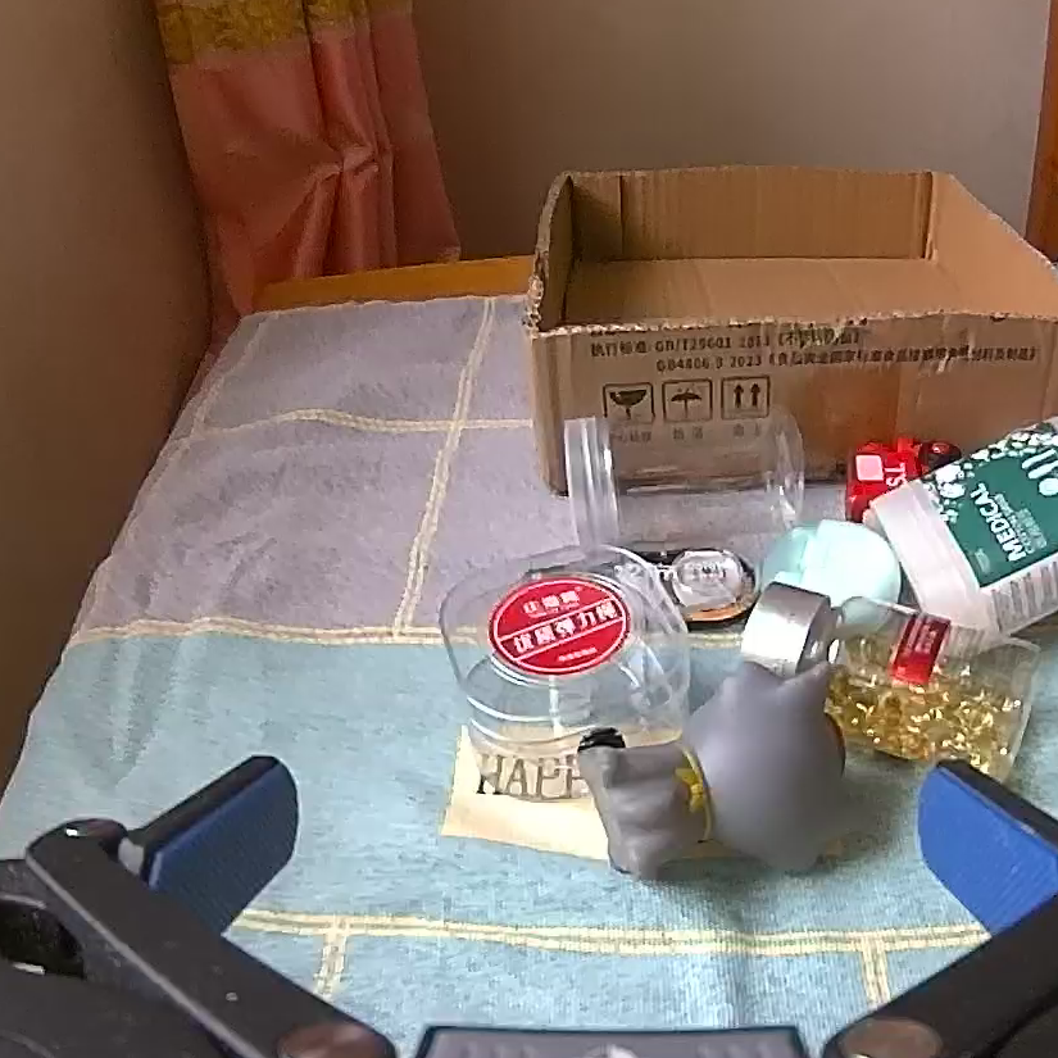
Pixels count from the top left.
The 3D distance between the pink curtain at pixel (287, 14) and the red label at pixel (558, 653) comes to 0.663 m.
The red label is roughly 0.045 m across.
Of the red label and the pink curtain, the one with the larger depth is the pink curtain.
